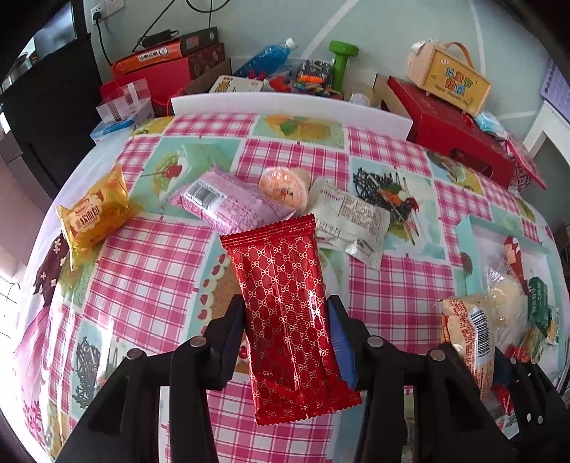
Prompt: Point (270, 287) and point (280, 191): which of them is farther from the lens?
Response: My answer is point (280, 191).

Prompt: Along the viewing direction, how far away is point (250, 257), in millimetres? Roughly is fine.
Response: Depth: 122 mm.

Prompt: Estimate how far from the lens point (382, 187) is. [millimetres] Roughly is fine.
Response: It's roughly 226 mm from the lens.

